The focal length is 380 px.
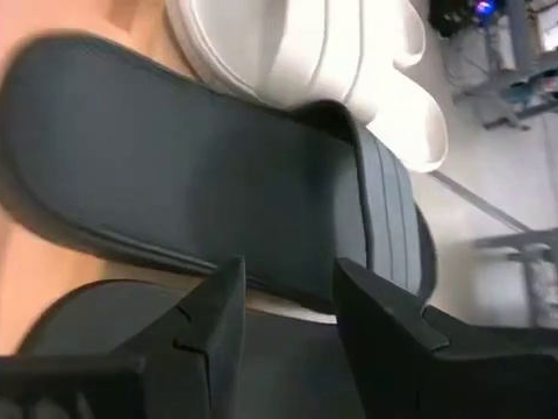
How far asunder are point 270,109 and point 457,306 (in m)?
2.540

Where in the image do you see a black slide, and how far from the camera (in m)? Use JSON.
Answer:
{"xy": [183, 175], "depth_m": 0.161}

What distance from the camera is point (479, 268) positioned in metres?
2.696

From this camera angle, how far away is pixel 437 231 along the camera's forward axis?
7.963 ft

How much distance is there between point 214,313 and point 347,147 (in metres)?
0.166

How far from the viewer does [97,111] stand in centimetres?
13.9

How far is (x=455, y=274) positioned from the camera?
245.2 cm

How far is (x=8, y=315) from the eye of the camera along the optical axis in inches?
9.79

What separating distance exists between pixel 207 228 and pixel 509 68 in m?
3.421

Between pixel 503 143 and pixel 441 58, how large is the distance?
3.436ft

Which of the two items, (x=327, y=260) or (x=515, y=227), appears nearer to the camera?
(x=327, y=260)

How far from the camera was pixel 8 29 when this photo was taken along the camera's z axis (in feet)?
0.928

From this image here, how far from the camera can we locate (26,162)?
12.0 cm

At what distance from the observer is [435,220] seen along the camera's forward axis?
95.66 inches

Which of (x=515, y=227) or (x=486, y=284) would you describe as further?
(x=515, y=227)

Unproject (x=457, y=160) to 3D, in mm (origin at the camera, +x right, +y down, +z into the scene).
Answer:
(1283, -357, 2779)

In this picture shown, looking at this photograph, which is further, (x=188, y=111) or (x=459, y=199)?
(x=459, y=199)

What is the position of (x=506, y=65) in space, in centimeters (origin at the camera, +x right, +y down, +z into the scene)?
(172.8, -109.4, 293.1)
